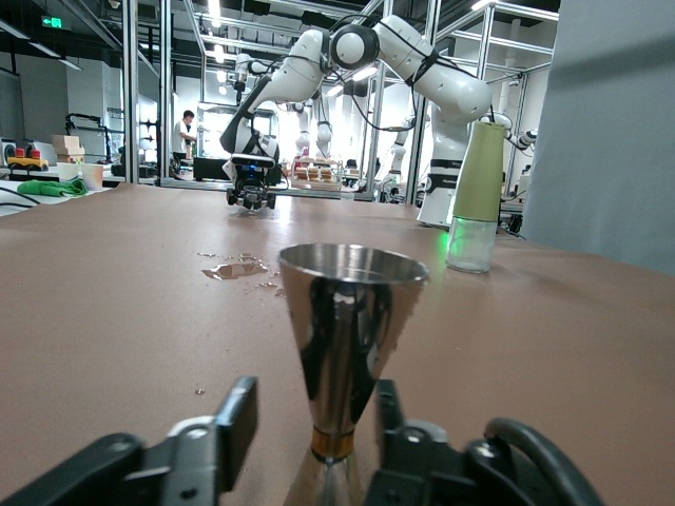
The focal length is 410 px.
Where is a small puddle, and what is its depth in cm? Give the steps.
Position in the image: (237, 269)
Opposite edges: (205, 274), (266, 268)
Size in pixels = √((266 − 205)² + (274 − 268)²) = 61 px
True size ≈ 8.3 cm
Distance = focal length × true size / size in pixels = 410 × 8.3 / 61 = 55.8 cm
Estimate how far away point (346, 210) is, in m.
1.398
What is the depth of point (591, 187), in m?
1.638
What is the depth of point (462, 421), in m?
0.252
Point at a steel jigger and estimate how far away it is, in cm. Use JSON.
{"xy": [350, 306], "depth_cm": 12.6}
